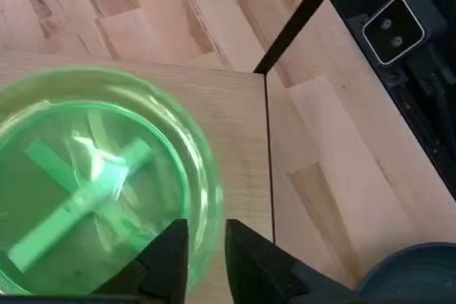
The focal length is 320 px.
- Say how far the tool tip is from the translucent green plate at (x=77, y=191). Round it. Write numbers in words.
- Four inches.
